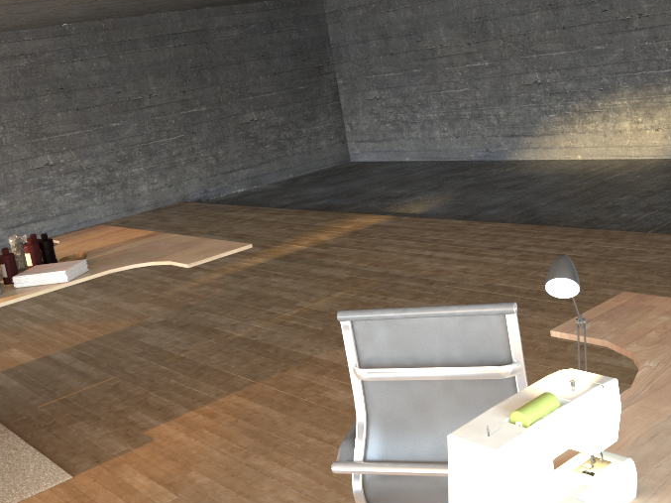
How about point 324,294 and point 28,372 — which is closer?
point 28,372

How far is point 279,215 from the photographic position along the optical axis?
949cm

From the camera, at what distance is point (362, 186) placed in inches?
433

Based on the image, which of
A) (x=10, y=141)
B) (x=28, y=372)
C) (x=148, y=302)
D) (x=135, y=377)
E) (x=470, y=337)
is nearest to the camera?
(x=470, y=337)

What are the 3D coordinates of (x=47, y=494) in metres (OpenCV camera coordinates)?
(-1.22, 1.02, 3.87)

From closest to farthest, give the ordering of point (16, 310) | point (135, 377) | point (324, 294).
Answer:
point (135, 377) → point (324, 294) → point (16, 310)

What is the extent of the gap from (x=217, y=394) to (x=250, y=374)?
26 cm

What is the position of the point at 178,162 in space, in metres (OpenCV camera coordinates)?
(-2.11, -1.20, 11.78)

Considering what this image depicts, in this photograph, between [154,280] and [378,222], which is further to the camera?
[378,222]

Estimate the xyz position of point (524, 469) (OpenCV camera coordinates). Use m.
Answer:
(0.30, 0.34, 1.41)

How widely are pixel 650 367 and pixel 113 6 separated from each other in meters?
8.39

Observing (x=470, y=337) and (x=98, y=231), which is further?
(x=98, y=231)

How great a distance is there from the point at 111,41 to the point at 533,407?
34.6 ft

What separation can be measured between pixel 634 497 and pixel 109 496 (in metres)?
2.62

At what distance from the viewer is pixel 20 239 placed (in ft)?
15.7

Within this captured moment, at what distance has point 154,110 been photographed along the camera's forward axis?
1149 centimetres

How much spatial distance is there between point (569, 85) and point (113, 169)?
5766mm

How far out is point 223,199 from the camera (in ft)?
39.0

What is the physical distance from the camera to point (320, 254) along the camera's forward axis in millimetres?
7347

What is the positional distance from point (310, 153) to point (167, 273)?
18.9 ft

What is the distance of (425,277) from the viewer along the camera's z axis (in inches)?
240

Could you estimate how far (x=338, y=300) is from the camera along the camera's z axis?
5.94 m

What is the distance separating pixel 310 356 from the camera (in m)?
4.95
